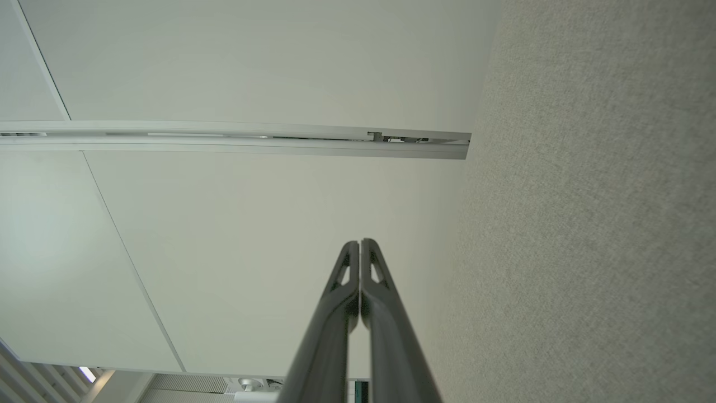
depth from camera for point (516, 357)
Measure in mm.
231
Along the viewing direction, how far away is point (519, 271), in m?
0.234
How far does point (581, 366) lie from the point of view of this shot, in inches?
6.4
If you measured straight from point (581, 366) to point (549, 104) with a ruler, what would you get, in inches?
7.1
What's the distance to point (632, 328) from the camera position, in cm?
13.3
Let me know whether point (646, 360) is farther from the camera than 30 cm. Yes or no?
No.
